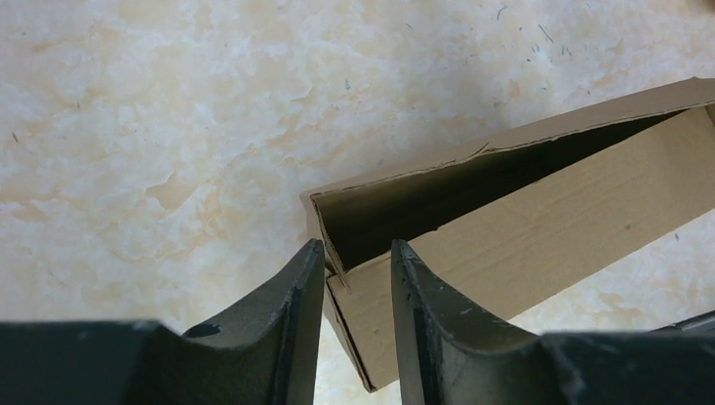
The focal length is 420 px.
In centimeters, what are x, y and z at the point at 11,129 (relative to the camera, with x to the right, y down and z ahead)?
(-29.3, -6.2, 35.1)

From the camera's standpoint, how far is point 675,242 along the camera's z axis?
0.450m

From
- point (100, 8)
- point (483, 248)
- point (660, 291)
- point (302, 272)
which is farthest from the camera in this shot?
point (660, 291)

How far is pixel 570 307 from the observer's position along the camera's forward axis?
16.61 inches

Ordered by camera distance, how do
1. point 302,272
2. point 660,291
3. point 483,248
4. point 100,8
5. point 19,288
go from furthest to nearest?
point 660,291 → point 100,8 → point 19,288 → point 483,248 → point 302,272

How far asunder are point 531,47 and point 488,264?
12.58 inches

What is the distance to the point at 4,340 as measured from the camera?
33 mm

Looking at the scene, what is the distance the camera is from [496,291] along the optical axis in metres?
0.219

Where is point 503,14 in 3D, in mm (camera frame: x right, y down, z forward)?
(155, -200, 441)

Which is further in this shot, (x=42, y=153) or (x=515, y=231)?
(x=42, y=153)

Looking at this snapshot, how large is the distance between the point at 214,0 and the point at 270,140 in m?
0.143

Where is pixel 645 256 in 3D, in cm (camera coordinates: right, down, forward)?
(30.4, 5.7, 44.2)

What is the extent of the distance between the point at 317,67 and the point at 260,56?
54 mm

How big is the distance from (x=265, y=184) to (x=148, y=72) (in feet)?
0.476

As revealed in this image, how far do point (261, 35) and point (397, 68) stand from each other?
0.134 metres

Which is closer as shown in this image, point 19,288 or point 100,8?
point 19,288

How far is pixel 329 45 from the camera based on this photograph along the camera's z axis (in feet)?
1.330

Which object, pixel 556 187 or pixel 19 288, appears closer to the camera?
pixel 556 187

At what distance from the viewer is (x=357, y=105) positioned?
1.327ft

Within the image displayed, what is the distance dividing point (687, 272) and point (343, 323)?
1.430ft

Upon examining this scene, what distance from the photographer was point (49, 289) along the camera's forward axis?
34.5 cm

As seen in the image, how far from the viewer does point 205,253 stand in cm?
36.8

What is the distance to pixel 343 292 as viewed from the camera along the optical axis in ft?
0.673
